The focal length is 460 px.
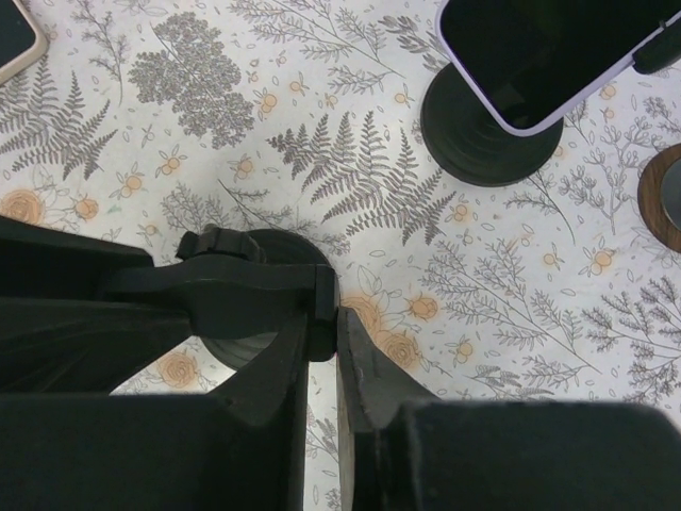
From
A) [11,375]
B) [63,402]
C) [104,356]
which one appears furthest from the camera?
[104,356]

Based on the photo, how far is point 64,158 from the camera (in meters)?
0.378

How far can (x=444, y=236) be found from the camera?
368 mm

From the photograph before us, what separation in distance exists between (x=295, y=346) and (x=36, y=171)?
377mm

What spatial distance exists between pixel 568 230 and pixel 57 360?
1.191 feet

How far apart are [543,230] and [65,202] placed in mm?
389

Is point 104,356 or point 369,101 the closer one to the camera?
point 104,356

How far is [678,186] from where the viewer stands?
365mm

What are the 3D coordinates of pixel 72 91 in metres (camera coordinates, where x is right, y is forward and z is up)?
(-0.230, 0.386, 0.141)

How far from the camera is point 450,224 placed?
370 mm

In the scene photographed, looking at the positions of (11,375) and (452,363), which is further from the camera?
(452,363)

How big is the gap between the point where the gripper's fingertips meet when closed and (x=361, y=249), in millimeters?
220

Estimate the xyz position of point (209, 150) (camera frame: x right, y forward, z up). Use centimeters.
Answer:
(-10.9, 37.8, 8.7)

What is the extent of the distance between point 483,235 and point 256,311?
26.4 cm

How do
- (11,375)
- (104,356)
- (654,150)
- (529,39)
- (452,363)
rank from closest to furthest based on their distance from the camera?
(11,375), (104,356), (529,39), (452,363), (654,150)

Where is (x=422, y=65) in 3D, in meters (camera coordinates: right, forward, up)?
(0.069, 0.389, 0.159)

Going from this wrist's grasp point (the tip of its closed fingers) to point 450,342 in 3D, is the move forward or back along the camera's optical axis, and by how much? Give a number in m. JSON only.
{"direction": "forward", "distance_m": 0.208}

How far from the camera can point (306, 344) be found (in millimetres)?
115

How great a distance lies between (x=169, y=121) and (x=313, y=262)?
0.566 ft

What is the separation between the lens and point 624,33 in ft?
0.560

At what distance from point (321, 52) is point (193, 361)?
275 millimetres

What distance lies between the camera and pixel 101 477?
0.098ft

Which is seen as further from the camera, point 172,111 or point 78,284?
point 172,111

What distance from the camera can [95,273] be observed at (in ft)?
0.469

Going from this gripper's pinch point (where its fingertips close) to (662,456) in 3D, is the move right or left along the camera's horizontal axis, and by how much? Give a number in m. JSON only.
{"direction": "right", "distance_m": 0.028}

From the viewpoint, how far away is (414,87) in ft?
1.266

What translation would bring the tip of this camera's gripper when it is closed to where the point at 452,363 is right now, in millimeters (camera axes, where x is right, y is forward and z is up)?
(91, 206, -63)
